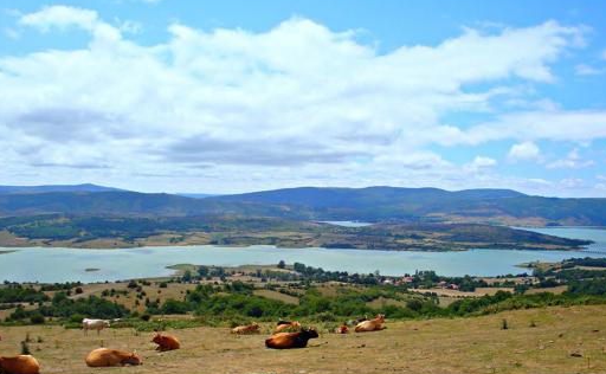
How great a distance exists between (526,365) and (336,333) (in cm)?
1201

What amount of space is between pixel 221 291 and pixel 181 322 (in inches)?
1586

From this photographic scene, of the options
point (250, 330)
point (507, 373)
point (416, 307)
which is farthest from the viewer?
point (416, 307)

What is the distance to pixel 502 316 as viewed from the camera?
26.3 meters

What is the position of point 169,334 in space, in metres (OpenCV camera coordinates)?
(-5.80, 6.44, 25.26)

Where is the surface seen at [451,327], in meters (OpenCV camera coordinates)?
(6.50, 6.14, 24.73)

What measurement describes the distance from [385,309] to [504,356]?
2419 centimetres

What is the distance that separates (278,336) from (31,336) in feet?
39.1

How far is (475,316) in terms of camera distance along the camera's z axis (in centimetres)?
2834

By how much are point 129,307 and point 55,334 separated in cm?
3637

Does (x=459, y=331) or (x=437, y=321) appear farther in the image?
(x=437, y=321)

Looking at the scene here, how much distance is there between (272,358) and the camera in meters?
17.6

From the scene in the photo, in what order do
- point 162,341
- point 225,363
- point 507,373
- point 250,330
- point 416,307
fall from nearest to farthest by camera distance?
point 507,373, point 225,363, point 162,341, point 250,330, point 416,307

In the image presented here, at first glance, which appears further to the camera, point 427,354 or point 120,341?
point 120,341

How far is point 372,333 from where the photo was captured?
24400 mm

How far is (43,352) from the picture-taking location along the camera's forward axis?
20019 millimetres

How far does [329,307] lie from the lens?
1910 inches

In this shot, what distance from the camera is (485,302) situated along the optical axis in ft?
122

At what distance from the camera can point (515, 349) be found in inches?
662

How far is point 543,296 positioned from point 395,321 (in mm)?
9459

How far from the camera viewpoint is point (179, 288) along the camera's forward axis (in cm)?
7635

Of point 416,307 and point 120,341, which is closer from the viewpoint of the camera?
point 120,341

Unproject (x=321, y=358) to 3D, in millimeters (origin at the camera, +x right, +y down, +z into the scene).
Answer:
(559, 5129, 17140)
